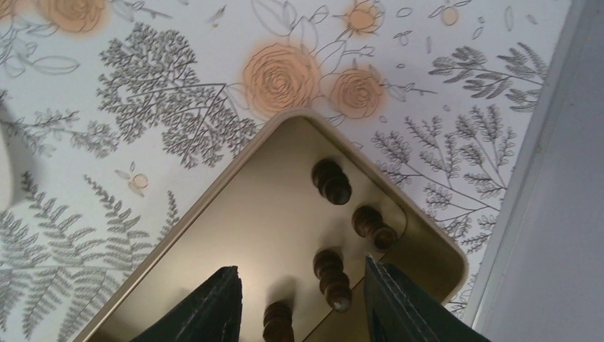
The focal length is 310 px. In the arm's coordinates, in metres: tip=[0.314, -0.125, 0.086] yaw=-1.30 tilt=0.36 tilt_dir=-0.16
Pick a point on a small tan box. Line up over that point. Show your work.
Small tan box: at (261, 222)
Where the gripper would land: (290, 218)
Gap right in the picture ≈ -0.017 m
Gap up in the picture ≈ -0.002 m
Picture right, in the arm's axes = (cos(yaw), sin(yaw)) = (cos(-1.30), sin(-1.30)) = (0.267, -0.964)
Picture up, in the arm's axes = (-sin(yaw), cos(yaw)) = (0.964, 0.267)
Move = gap right × picture right + gap up × picture up = -0.017 × (0.267, -0.964) + (-0.002) × (0.964, 0.267) = (-0.006, 0.016) m
Goal = tip + move = (0.314, -0.125) + (-0.006, 0.016) = (0.308, -0.109) m
Length of the move = √((-0.006)² + 0.016²) = 0.017 m
Lined up to begin with (within 0.02 m)? 0.017 < 0.02, so yes
